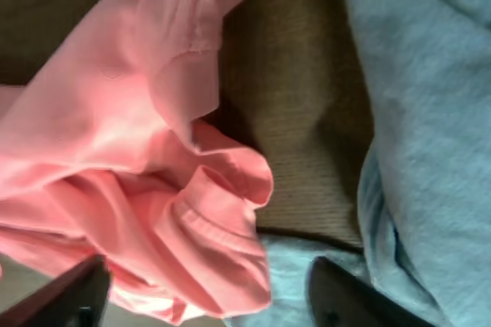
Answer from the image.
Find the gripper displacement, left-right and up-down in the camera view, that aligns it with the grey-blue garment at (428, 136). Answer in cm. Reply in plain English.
The offset is 5.8 centimetres right and 4.6 centimetres up.

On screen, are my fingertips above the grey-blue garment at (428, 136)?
No.

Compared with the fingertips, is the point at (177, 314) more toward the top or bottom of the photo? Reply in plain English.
The point at (177, 314) is nearer the bottom of the photo than the fingertips.

